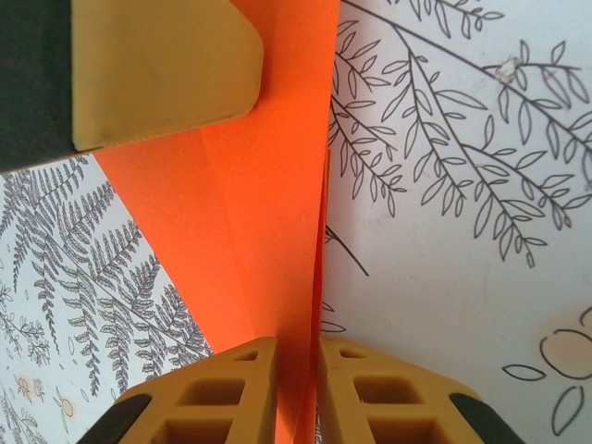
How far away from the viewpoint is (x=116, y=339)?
0.14 m

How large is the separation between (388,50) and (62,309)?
16.6 cm

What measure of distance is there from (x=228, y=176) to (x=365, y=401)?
0.06 m

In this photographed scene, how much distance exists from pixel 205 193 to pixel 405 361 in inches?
2.65

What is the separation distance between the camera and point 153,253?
12.4cm

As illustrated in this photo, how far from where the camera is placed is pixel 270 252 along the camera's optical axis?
92 millimetres

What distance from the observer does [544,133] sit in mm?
65

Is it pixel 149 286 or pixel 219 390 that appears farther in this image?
pixel 149 286

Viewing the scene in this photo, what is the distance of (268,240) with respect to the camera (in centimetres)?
9.2

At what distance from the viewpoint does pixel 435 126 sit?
0.07 meters

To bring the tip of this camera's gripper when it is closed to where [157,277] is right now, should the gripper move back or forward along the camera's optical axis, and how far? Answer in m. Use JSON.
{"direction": "forward", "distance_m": 0.030}

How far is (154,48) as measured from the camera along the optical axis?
0.185 feet

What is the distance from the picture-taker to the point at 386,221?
0.267 feet

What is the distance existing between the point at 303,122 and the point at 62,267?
0.13 m

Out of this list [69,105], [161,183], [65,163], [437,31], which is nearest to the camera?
[69,105]

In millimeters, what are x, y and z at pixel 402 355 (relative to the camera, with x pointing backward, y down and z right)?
(-83, 31, 24)

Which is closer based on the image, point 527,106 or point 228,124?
point 527,106

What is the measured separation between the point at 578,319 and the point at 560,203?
21 mm

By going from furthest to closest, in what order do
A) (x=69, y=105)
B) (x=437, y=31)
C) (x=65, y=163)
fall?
(x=65, y=163) → (x=437, y=31) → (x=69, y=105)

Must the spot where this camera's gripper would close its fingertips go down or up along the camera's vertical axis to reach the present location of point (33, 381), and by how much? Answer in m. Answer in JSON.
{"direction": "down", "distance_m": 0.047}

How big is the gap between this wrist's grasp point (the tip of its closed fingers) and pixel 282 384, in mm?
9

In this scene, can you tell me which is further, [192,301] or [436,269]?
[192,301]

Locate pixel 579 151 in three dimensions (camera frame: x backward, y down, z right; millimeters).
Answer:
(-63, -12, 49)

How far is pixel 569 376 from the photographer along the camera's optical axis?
67 millimetres

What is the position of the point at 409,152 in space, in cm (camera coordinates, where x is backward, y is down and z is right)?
(-7.7, -1.5, 2.4)

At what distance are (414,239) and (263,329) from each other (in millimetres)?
46

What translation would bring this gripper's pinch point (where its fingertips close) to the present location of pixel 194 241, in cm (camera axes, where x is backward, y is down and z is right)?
(-1.5, -2.8, -3.1)
